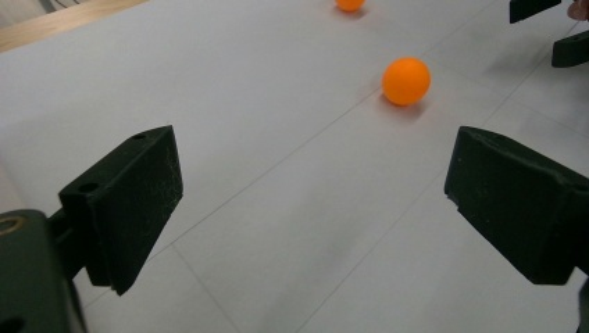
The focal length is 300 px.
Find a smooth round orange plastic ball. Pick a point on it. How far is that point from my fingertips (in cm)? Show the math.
Where the fingertips would meet: pixel (307, 153), depth ≈ 10.8 cm
Smooth round orange plastic ball: pixel (406, 77), depth ≈ 24.7 cm
Forward = object depth − fingertip depth = 24.7 − 10.8 = 13.9 cm
Right of the fingertips ≈ 8.7 cm
Down from the fingertips ≈ -6.9 cm
Distance = √(forward² + right² + down²) = √(13.9² + 8.7² + (-6.9)²) = 17.8 cm
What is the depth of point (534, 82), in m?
0.300
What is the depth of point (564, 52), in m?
0.226
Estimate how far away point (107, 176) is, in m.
0.067
